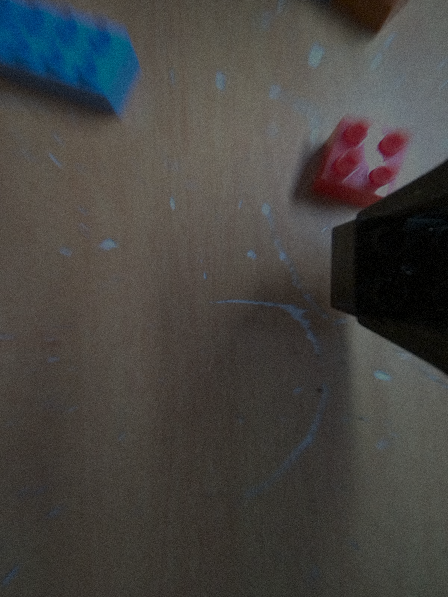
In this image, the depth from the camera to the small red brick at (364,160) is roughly 0.115m.
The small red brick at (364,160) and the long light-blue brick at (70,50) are 0.145m apart.
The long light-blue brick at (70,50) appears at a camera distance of 0.112m.
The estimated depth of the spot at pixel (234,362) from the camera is 0.134m.
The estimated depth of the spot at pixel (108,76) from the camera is 0.113m.
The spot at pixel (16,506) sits 0.135m from the camera.
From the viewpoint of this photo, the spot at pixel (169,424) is 0.134m away.
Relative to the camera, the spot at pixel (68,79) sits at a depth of 0.113m.
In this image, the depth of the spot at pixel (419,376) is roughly 0.133m.
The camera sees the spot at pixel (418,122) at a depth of 0.132m.
